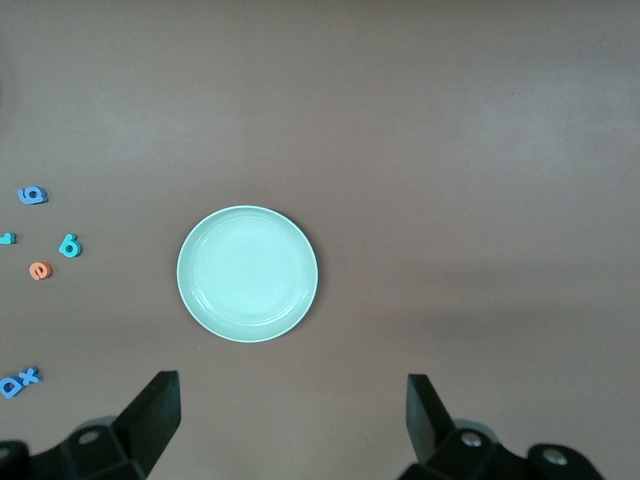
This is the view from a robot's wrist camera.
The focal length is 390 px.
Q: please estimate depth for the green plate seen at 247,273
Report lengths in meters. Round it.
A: 0.57 meters
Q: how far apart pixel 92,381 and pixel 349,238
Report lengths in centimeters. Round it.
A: 46 centimeters
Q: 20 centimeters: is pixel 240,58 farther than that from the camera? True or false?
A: true
